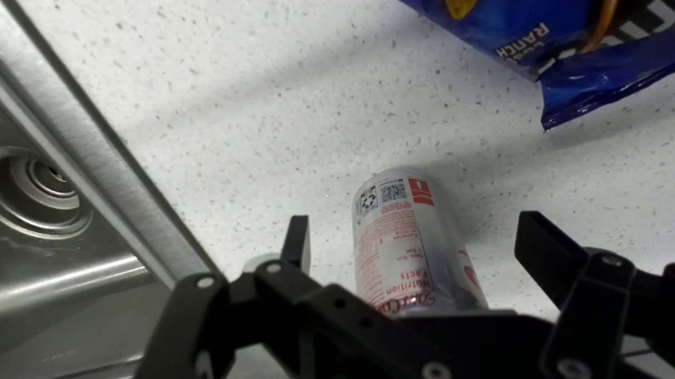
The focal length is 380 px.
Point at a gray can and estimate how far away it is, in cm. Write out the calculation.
Location: (393, 237)
Endpoints: (353, 245), (461, 238)
Span in pixels = sqrt((461 - 353)^2 + (245 - 238)^2) = 108 px
True span ≈ 5.3 cm
Depth = focal length * true span / span in pixels = 380 * 5.3 / 108 = 18.6 cm
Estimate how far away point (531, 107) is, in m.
0.21
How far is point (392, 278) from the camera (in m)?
0.16
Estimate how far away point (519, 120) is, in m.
0.21
